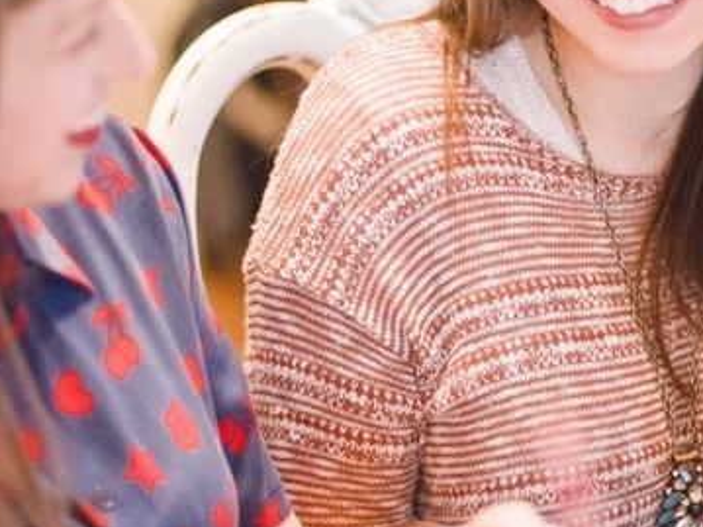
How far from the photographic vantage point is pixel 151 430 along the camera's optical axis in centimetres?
126

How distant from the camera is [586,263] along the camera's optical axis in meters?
1.59

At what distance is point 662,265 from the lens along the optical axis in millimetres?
1593

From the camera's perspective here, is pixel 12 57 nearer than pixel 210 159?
Yes

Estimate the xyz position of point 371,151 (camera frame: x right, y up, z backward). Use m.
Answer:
(0.01, 0.08, -1.56)

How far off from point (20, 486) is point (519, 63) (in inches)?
25.3

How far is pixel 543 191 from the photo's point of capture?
160cm

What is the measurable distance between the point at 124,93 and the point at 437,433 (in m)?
3.26

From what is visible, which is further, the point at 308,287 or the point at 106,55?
the point at 308,287

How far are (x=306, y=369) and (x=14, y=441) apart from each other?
16.6 inches

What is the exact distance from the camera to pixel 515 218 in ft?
5.21

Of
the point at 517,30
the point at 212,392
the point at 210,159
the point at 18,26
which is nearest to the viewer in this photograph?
the point at 18,26

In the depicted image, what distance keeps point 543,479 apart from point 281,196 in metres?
0.28

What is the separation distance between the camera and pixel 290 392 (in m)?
1.53

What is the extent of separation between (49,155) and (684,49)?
0.61 m

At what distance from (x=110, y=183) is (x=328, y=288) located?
0.76 feet

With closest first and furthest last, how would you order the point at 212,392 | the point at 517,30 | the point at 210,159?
1. the point at 212,392
2. the point at 517,30
3. the point at 210,159

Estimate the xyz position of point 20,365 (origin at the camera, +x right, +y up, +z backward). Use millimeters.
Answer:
(-180, -55, -1181)

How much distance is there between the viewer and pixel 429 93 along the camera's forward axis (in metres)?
1.60

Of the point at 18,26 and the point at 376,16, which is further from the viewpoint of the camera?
the point at 376,16

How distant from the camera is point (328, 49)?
174 cm

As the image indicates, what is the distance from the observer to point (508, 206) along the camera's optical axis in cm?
159

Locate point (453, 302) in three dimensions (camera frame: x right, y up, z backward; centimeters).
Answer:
(7, -3, -156)
